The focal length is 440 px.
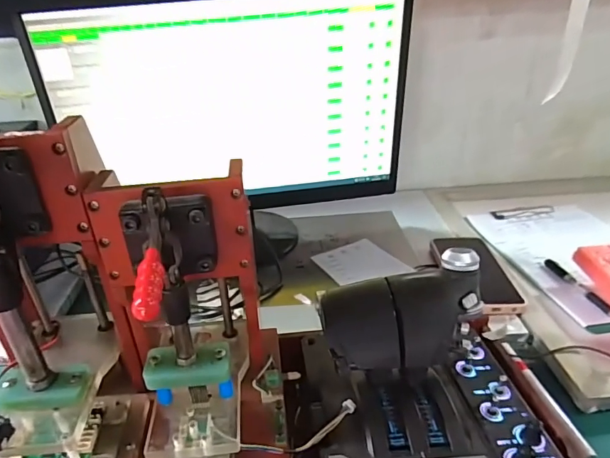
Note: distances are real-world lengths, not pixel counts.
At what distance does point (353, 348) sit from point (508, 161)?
66.5 centimetres

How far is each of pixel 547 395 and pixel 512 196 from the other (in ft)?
1.62

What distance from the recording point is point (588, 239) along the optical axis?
2.373 ft

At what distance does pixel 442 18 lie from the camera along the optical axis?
2.538 feet

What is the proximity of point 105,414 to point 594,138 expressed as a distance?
0.94 m

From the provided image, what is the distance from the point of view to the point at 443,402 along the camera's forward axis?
0.38m

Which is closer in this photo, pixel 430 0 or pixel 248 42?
pixel 248 42

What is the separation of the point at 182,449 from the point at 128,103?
48.8cm

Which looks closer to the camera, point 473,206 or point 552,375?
point 552,375

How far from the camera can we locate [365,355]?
37.7 centimetres

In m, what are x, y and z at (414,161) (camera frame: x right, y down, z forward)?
(0.215, -0.132, 0.898)

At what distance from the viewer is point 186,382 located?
302mm

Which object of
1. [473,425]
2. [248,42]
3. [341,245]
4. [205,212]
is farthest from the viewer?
[341,245]

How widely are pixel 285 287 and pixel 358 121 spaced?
0.887 feet

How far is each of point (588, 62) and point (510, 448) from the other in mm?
742

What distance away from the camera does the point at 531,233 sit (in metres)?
0.76

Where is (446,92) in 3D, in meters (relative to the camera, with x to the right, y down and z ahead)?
(0.255, -0.248, 0.834)

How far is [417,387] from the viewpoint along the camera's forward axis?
0.39m

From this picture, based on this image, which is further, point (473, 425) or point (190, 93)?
point (190, 93)

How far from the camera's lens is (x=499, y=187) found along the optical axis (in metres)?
0.89

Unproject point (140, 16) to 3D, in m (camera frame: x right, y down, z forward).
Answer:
(-0.208, -0.267, 0.552)

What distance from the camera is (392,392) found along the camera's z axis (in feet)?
1.25

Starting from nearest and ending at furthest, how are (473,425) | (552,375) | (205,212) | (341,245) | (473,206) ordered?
(205,212) → (473,425) → (552,375) → (341,245) → (473,206)
